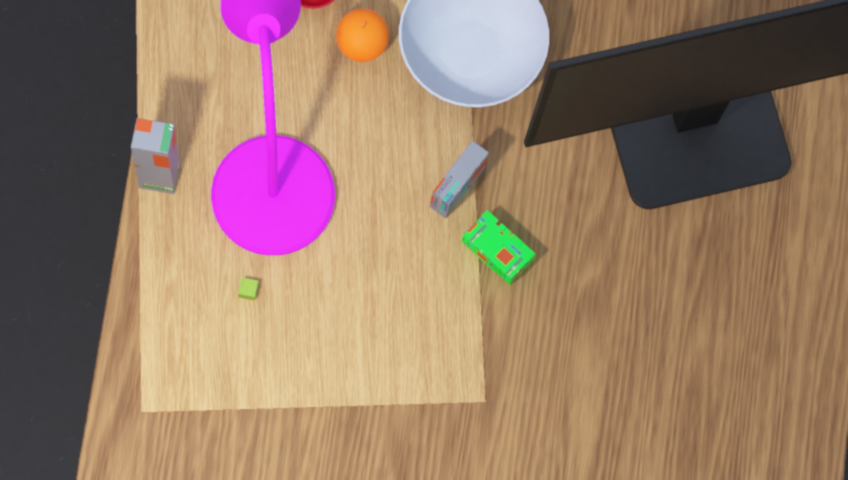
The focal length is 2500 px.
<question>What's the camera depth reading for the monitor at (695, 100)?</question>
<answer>I'd say 3.11 meters.</answer>
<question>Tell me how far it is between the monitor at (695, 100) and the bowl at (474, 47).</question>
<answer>My estimate is 0.34 meters.</answer>
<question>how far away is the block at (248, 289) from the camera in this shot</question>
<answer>I'd say 3.18 meters.</answer>
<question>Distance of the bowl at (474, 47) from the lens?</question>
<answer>Roughly 3.30 meters from the viewpoint.</answer>
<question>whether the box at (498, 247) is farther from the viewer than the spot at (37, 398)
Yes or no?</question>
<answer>No</answer>
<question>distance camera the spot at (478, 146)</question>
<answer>Roughly 3.19 meters from the viewpoint.</answer>
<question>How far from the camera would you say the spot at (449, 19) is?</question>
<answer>I'd say 3.31 meters.</answer>
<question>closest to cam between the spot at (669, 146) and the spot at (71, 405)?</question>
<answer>The spot at (669, 146) is closer.</answer>
